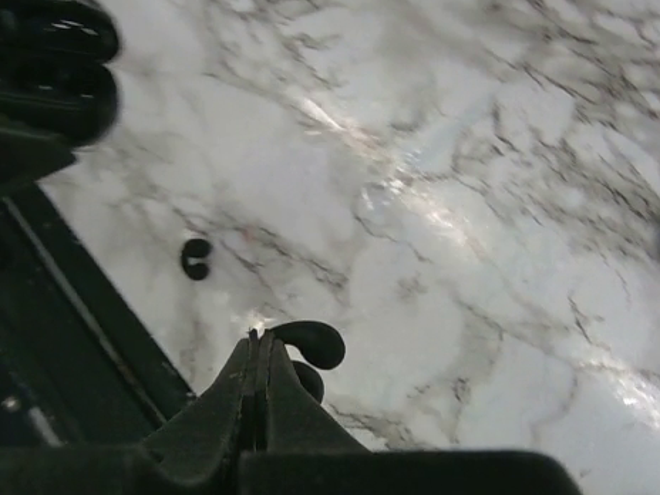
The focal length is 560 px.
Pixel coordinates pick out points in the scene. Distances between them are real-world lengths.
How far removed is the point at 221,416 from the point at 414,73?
0.289 m

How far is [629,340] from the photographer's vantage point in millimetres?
288

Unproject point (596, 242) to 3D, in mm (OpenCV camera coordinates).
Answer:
(137, -2, 299)

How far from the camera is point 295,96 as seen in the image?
0.355 meters

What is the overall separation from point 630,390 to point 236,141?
0.861 feet

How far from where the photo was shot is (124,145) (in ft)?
1.250

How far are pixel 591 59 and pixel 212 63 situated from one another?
0.227 m

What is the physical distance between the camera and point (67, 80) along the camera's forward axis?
0.567 ft

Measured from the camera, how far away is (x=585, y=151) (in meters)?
0.308

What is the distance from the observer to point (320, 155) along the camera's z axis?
34.4 centimetres

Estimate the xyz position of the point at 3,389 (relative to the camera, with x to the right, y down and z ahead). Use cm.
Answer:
(-23.1, 10.0, 37.1)

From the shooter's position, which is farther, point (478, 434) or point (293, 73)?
point (293, 73)

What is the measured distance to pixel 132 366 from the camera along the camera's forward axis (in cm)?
35.2

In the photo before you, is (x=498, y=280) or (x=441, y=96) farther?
(x=441, y=96)

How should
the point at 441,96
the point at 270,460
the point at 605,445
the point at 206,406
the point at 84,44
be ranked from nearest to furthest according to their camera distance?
the point at 270,460 < the point at 206,406 < the point at 84,44 < the point at 605,445 < the point at 441,96

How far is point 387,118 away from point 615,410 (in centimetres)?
19.8

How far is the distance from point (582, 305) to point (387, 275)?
102mm

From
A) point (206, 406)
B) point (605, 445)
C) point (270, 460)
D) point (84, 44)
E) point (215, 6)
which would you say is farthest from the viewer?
point (215, 6)

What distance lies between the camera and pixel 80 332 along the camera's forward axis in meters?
0.367

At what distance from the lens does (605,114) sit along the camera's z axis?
12.17 inches

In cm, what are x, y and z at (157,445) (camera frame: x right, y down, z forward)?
(-2.4, 2.8, 7.5)

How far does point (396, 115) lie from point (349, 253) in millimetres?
86
